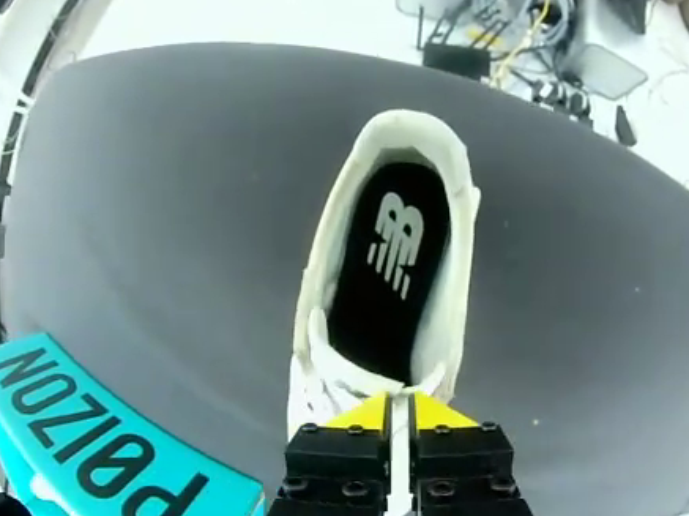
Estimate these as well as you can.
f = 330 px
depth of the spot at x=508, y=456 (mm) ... 67
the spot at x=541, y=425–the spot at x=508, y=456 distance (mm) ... 215
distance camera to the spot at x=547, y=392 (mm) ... 218
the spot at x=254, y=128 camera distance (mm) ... 255
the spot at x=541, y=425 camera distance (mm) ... 219
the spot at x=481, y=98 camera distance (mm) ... 221
